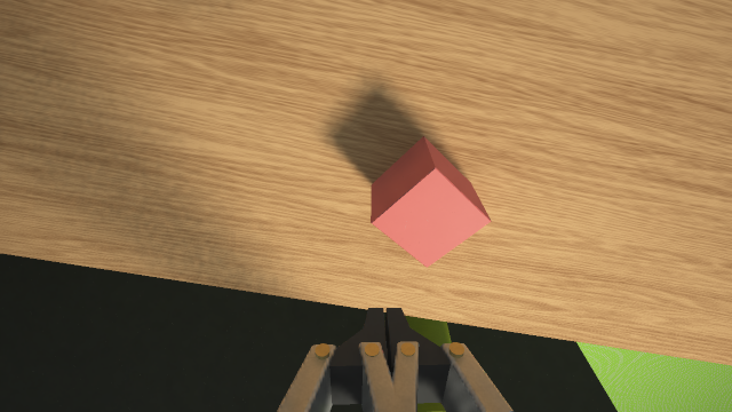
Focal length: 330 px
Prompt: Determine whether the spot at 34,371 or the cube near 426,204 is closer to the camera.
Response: the cube near 426,204

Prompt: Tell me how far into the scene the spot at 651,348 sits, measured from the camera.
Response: 0.362 m

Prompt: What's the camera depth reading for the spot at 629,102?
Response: 0.229 m

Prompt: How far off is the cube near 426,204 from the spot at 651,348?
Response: 0.348 m

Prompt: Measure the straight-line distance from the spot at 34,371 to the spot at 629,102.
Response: 0.876 m

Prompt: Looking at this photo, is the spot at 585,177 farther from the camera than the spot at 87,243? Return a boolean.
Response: false

